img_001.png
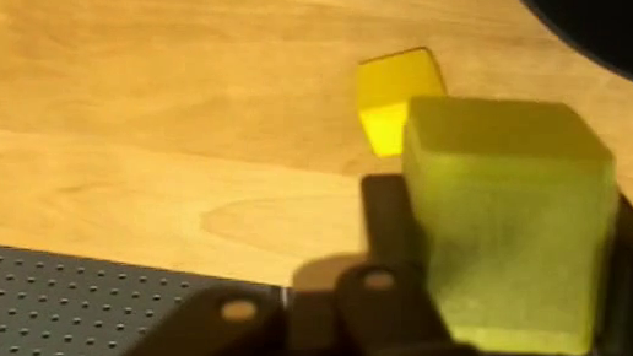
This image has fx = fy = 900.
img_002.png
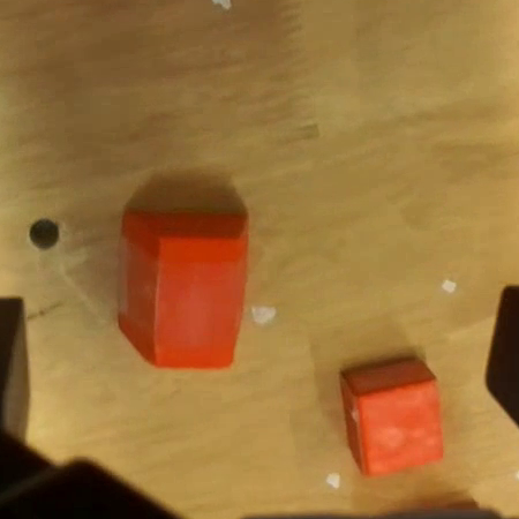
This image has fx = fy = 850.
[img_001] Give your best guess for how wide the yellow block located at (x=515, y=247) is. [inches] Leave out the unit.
1.2
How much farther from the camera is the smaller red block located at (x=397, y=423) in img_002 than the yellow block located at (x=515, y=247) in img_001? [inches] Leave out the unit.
5.4
